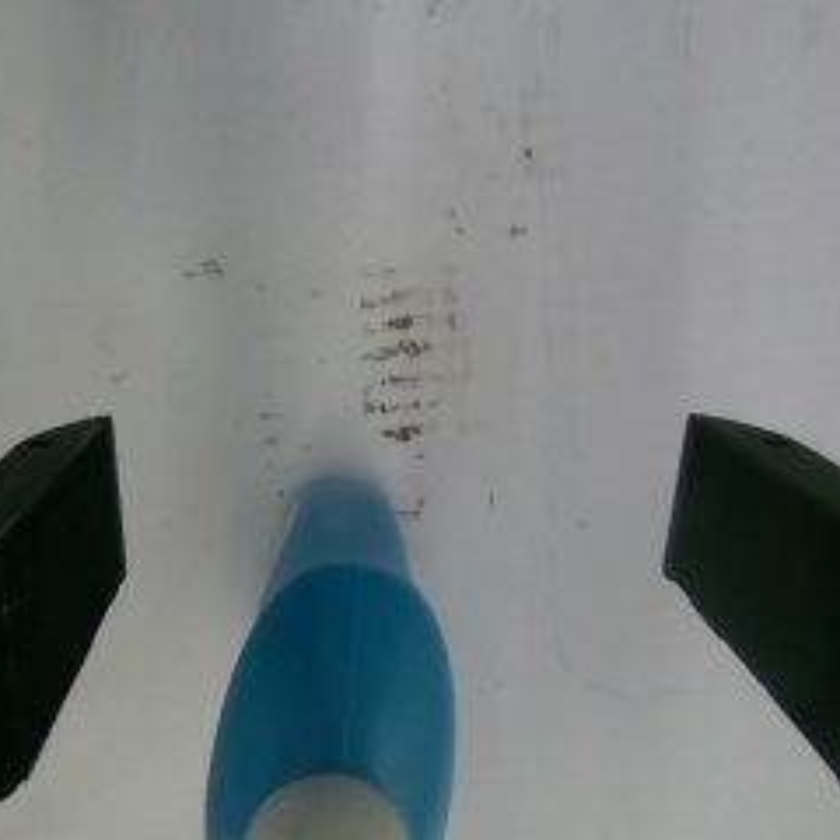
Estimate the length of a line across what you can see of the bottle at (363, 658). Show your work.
Physical size ~ 4.6 cm
Edge pixels: (239, 658), (446, 658)
Apparent size = 446 - 239 = 207 px
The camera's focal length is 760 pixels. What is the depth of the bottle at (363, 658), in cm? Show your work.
Distance from the camera = focal length * physical size / apparent size = 760 * 4.6 / 207 = 16.9 cm
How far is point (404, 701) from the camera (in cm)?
15.4
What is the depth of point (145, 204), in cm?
30.6
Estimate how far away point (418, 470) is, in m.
0.31
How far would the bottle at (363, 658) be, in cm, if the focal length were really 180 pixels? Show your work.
Distance from the camera = focal length * physical size / apparent size = 180 * 4.6 / 207 = 4.0 cm
